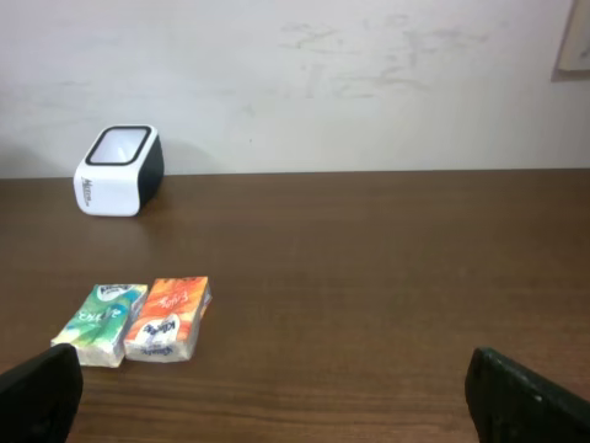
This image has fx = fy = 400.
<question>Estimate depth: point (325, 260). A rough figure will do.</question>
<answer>It's about 17 inches away.</answer>
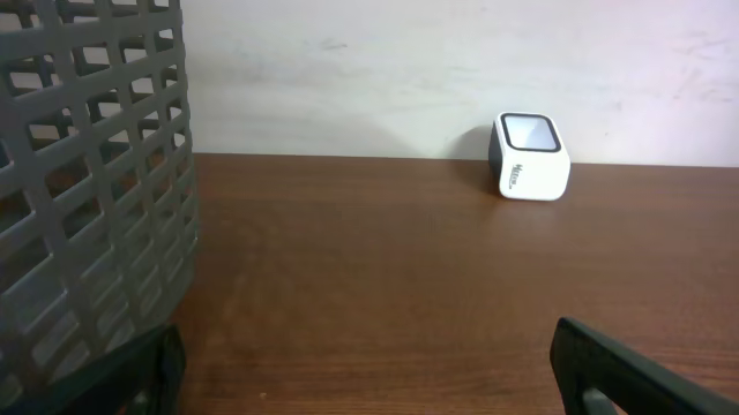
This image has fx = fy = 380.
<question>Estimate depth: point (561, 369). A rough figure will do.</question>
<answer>It's about 4 inches away.</answer>
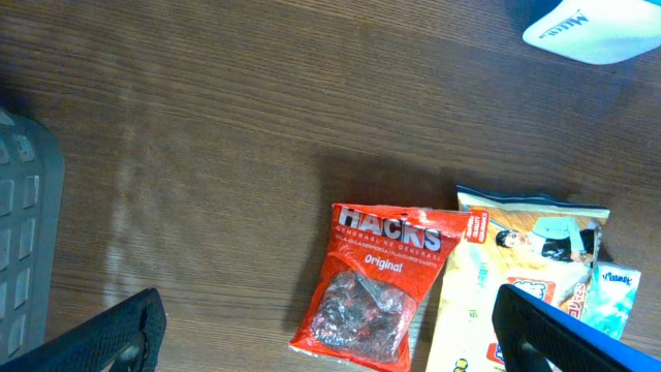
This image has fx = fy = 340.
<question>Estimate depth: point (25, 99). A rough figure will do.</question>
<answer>It's about 10 inches away.</answer>
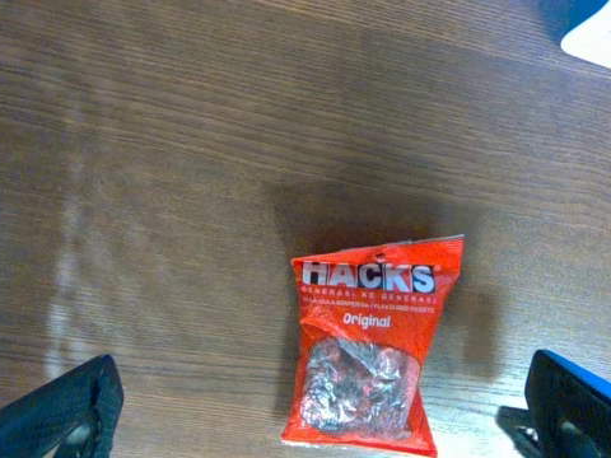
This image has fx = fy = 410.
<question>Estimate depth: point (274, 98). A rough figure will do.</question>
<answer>It's about 11 inches away.</answer>
